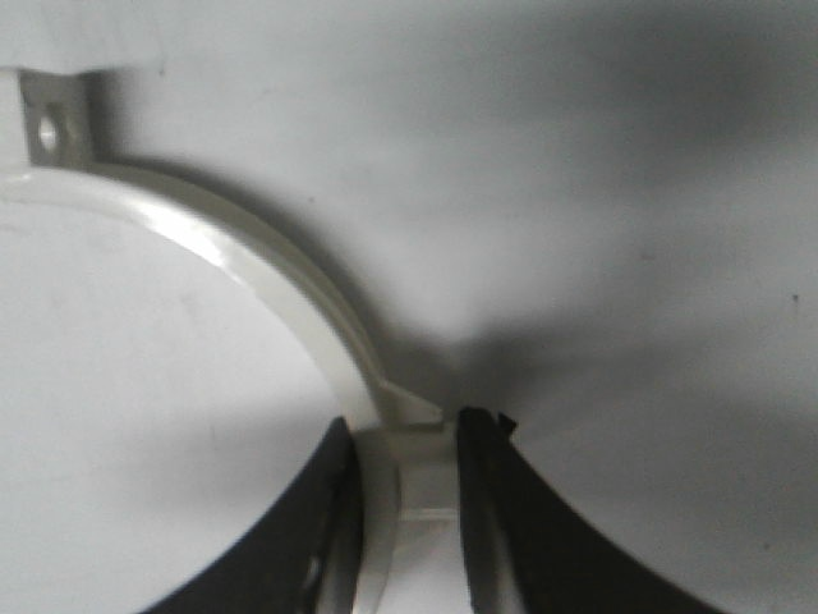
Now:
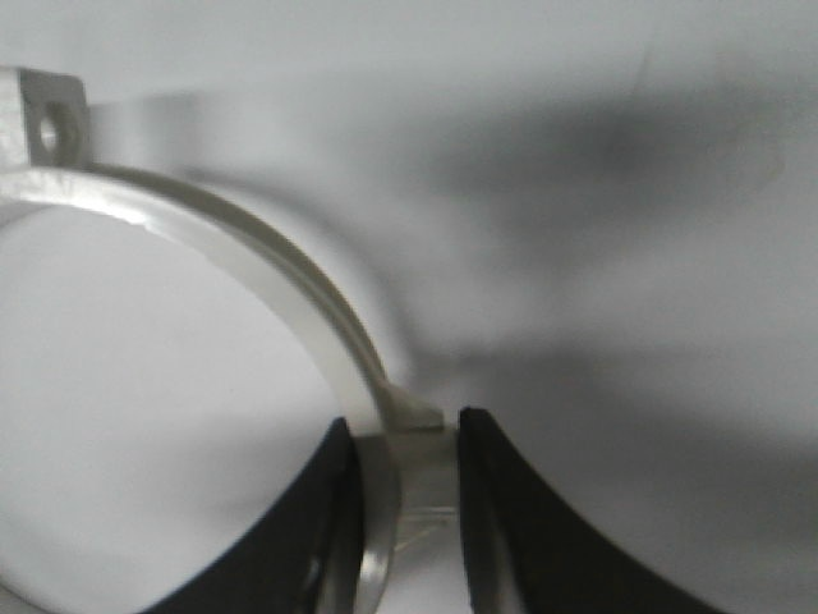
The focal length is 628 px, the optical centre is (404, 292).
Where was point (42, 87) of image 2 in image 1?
moved
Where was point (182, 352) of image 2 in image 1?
out of view
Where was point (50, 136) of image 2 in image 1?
moved
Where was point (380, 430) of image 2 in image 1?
moved
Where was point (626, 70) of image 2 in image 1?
out of view
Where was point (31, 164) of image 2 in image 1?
moved
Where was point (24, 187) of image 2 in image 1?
moved
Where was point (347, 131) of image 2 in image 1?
out of view
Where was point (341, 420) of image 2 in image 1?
on the gripper
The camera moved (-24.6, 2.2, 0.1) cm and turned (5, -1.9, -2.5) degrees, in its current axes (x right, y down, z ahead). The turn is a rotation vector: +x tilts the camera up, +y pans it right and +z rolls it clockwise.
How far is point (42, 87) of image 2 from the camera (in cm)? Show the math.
In image 1: it moved, so can't triangulate
Estimated depth ≈ 10.9 cm
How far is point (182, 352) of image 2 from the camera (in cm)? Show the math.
In image 1: out of view, so can't triangulate
Estimated depth ≈ 14.9 cm
